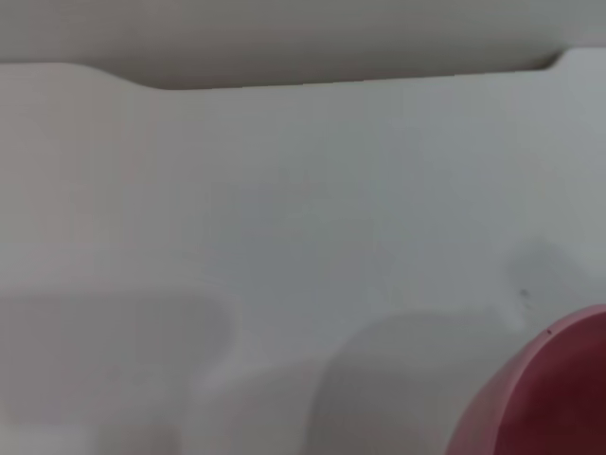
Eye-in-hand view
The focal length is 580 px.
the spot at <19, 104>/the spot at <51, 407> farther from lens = spot at <19, 104>
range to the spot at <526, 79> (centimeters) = 44.1
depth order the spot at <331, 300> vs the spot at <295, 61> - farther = spot at <295, 61>
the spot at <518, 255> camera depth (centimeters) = 34.2
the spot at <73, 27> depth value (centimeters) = 29.5
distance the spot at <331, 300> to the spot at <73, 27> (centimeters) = 19.0
